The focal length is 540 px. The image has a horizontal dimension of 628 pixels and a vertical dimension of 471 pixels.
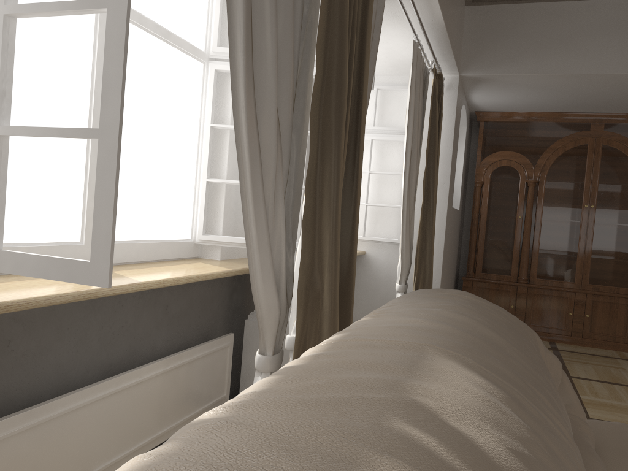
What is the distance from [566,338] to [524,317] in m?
0.43

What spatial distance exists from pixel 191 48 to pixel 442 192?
256cm

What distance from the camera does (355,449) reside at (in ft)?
1.31

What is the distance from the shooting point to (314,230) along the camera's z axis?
1687mm

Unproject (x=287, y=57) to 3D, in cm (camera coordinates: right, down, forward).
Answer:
(-7, -50, 153)

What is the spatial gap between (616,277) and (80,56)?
17.0 feet

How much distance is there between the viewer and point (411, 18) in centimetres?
328

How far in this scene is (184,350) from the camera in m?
2.35

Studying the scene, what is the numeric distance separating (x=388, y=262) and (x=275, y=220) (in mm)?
3139

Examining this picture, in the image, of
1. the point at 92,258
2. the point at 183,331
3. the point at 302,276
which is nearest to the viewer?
the point at 92,258

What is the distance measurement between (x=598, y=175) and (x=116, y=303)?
4.94 meters

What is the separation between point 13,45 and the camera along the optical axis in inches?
49.8

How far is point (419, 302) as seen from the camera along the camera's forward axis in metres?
1.23

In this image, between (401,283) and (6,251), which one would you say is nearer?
(6,251)

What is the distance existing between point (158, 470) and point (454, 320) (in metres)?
0.74

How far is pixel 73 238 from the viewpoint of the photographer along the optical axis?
2.02 meters

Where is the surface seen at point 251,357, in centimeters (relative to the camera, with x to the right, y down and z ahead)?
(-32, 64, 284)

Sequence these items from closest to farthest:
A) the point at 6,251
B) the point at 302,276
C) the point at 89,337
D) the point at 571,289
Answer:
the point at 6,251 < the point at 302,276 < the point at 89,337 < the point at 571,289

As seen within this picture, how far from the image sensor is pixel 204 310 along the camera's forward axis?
2673 millimetres

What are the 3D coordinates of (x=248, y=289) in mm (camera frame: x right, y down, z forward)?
(-375, 308, 3123)

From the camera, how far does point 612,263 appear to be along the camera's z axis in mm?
5338

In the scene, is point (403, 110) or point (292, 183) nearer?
point (292, 183)

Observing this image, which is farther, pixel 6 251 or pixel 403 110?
pixel 403 110
